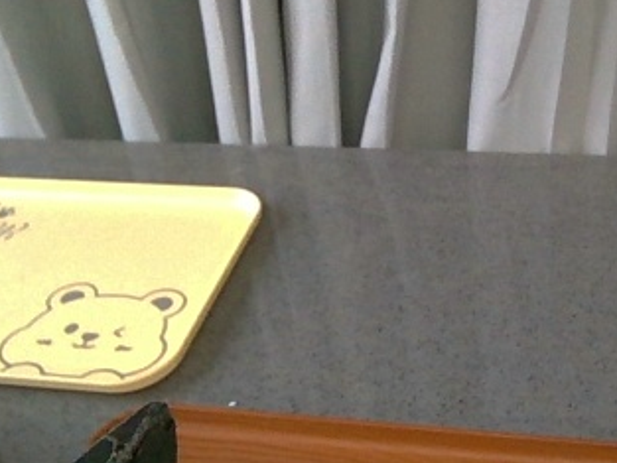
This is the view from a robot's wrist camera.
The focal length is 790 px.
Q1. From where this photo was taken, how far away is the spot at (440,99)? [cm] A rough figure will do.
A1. around 68 cm

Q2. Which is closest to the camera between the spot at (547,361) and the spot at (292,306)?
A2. the spot at (547,361)

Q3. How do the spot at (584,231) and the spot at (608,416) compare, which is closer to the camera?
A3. the spot at (608,416)

